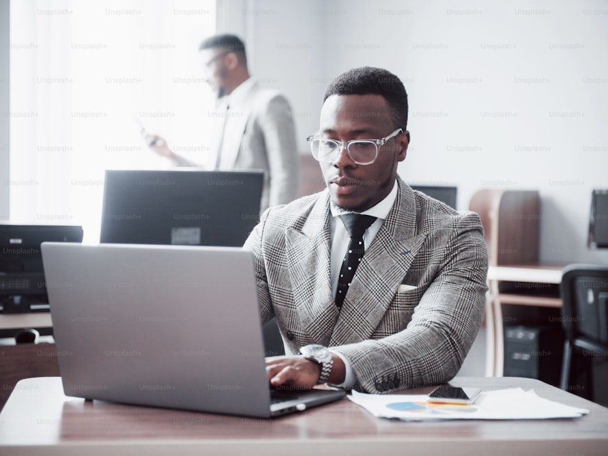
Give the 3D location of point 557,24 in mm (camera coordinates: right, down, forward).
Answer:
(1401, -1120, 4163)

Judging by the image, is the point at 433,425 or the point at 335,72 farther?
the point at 335,72

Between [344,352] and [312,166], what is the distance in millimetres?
3849

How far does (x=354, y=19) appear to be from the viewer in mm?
5247

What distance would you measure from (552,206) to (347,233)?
2.83 metres

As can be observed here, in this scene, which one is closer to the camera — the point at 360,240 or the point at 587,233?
the point at 360,240

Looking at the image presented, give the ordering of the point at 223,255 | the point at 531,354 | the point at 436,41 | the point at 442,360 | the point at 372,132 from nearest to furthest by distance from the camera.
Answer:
the point at 223,255
the point at 442,360
the point at 372,132
the point at 531,354
the point at 436,41

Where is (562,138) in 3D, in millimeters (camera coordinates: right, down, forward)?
(1419, -492, 4140)

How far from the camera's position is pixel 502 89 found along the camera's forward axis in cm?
439

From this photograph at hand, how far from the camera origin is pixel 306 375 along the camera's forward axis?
1215mm

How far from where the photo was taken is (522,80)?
4.31 meters

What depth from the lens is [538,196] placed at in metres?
4.23

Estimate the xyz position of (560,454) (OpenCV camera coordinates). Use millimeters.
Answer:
(342, 302, 1007)

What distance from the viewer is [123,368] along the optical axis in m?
1.13

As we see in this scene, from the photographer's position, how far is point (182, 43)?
4.61 metres

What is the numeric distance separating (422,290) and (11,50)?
3.14m

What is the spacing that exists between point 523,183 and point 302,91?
5.75 ft

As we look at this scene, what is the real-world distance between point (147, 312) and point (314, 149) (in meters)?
0.78

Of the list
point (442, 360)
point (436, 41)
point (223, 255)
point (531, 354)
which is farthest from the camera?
point (436, 41)

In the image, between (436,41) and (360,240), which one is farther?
(436,41)

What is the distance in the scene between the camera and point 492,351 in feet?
13.3

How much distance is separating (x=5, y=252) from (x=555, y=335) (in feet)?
9.24

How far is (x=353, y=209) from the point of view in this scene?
1656 mm
